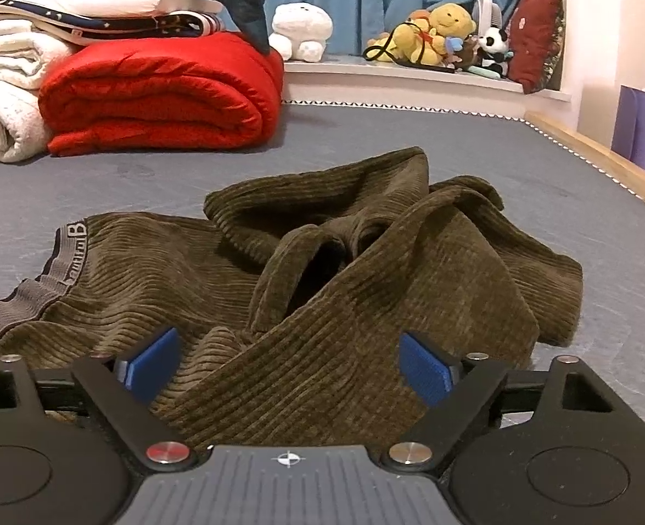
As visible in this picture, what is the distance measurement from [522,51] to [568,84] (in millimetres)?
234

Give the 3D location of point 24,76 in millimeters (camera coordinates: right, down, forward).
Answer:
(-774, -480, 788)

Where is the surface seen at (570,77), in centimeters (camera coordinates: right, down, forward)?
(100.2, -71.1, 130.1)

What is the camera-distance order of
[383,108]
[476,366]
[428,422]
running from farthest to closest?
[383,108] > [476,366] > [428,422]

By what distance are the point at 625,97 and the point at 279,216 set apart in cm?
126.1

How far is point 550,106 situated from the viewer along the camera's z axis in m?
1.365

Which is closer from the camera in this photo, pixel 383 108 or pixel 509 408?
pixel 509 408

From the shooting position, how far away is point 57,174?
0.781m

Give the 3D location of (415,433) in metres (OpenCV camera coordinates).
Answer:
(0.017, 0.030, 0.066)

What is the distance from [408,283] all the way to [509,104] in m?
1.367

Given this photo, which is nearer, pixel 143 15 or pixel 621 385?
pixel 621 385

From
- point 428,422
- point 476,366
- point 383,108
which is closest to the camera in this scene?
point 428,422

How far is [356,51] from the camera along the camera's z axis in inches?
72.33

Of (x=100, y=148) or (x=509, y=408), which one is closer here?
(x=509, y=408)

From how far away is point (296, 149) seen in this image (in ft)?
3.001

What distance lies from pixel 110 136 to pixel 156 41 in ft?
0.860

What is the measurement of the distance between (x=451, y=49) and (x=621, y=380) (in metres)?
1.519

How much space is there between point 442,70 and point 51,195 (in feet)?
4.453

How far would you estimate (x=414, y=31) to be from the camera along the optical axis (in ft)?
4.653

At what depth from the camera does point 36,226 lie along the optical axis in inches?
21.00

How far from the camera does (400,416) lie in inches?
9.81

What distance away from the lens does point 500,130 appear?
1170 millimetres

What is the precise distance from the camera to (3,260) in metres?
0.440
